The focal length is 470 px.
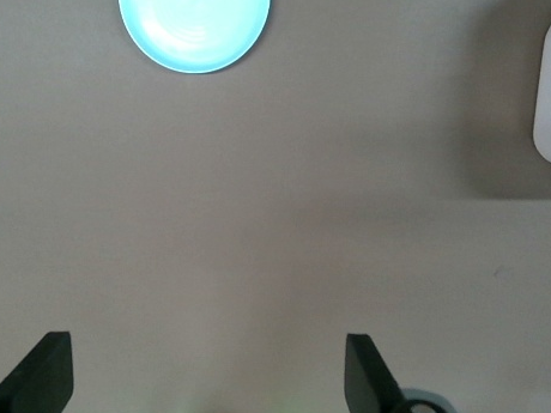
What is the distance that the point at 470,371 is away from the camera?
0.712 metres

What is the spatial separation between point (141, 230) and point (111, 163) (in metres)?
0.102

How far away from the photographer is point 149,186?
0.621m

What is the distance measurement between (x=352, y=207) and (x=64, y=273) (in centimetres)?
42.0

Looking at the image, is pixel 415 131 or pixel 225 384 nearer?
pixel 415 131

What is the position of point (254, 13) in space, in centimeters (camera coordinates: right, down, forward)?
(-2.6, -23.7, 55.9)

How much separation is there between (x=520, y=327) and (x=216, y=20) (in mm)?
597

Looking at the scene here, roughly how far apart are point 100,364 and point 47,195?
26.9 cm

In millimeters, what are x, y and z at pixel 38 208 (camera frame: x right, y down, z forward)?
(-331, 4, 624)

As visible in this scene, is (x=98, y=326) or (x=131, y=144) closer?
(x=131, y=144)

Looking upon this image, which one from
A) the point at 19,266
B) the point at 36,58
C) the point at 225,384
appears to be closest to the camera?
the point at 36,58

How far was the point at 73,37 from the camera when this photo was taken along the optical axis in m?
0.565

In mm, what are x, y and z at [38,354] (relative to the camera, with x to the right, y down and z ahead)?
(-68, 43, 130)

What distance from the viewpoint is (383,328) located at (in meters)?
0.689

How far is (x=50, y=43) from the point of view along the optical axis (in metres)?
0.566

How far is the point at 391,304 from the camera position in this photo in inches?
26.73

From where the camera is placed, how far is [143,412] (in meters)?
0.717

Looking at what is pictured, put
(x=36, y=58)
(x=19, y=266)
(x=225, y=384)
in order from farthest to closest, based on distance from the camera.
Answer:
1. (x=225, y=384)
2. (x=19, y=266)
3. (x=36, y=58)

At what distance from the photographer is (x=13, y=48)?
56.5 cm

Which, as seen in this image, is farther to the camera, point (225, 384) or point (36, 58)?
point (225, 384)

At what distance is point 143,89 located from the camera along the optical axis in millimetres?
586

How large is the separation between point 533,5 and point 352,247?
37.3cm

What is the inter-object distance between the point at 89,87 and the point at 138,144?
0.097 m
